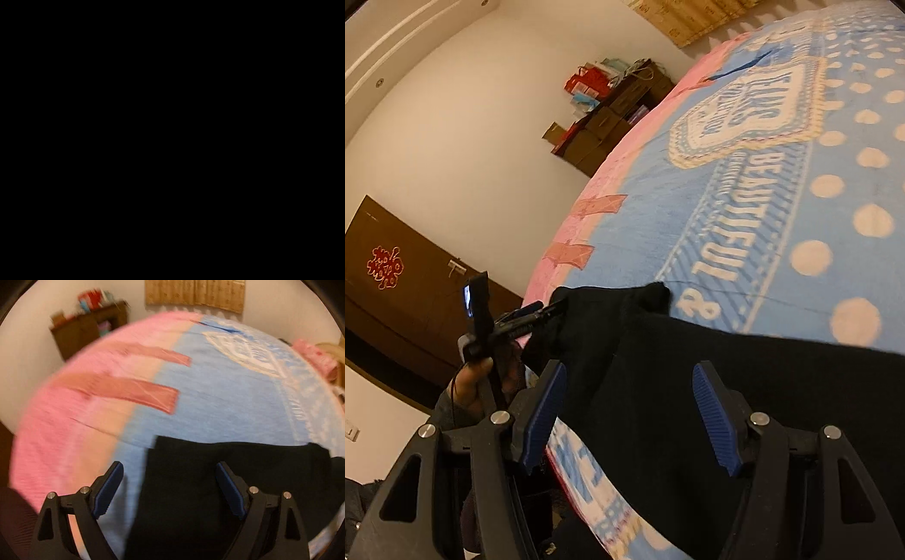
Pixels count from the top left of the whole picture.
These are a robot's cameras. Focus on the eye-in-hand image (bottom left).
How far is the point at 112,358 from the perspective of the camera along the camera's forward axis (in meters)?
0.21

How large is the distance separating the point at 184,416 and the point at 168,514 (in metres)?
0.11

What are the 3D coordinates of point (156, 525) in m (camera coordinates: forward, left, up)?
(0.084, 0.009, -0.079)

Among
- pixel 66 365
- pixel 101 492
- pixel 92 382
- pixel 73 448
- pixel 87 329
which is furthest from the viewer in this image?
pixel 87 329

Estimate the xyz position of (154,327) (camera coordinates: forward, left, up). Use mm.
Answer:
(317, 42, 304)

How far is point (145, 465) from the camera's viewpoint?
0.12m

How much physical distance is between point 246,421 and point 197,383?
92 millimetres

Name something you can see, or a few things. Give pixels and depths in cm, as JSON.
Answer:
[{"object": "blanket", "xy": [215, 400], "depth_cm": 17.2}, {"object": "black pants", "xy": [190, 484], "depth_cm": 10.5}]

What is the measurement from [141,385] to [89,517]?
170 millimetres

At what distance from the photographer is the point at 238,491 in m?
0.07

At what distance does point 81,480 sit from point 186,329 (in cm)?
45.6

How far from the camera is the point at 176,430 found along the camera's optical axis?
5.72 inches

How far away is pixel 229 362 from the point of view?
24.1 centimetres

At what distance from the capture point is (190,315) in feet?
2.12

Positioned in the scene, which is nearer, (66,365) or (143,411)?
(143,411)

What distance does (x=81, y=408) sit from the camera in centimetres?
15.3

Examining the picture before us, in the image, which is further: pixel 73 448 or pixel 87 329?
pixel 87 329

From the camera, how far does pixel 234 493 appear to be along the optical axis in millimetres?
70
